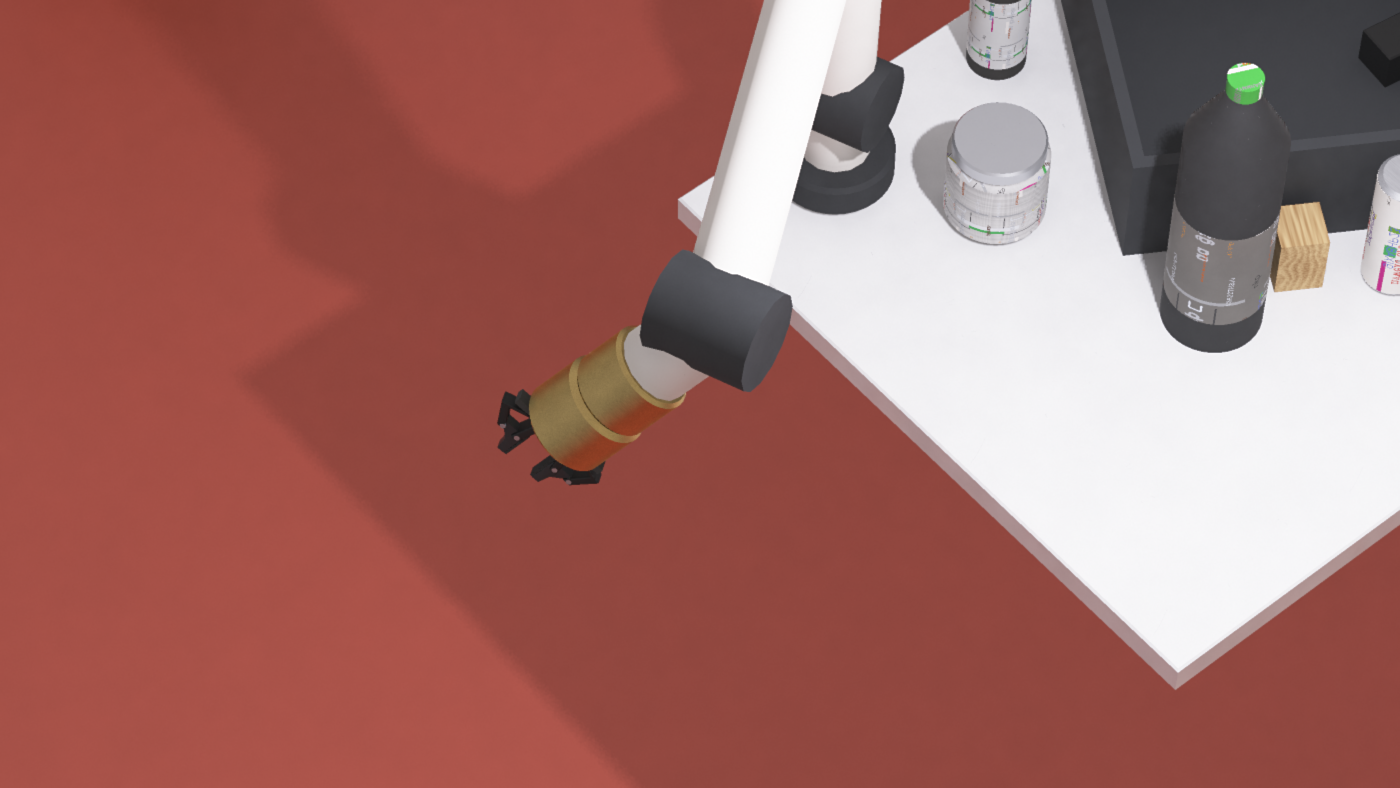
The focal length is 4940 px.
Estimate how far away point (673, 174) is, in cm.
536.9
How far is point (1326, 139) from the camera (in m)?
4.161
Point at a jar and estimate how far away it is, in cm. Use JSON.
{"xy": [997, 173], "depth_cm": 416.9}
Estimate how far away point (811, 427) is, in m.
5.171
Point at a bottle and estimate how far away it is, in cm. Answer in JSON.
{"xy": [1225, 217], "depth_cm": 402.9}
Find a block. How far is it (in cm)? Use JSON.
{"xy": [1300, 248], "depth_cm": 417.0}
